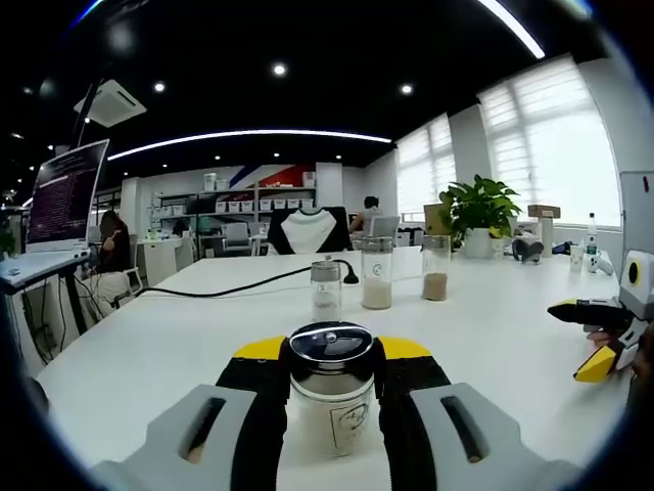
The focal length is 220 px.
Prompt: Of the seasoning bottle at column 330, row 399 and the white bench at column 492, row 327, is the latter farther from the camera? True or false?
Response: True

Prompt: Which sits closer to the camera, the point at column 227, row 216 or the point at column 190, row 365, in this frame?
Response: The point at column 190, row 365

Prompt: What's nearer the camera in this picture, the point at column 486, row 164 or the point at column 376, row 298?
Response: The point at column 376, row 298

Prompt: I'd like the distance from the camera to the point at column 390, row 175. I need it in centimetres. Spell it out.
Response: Four hundred forty-two centimetres

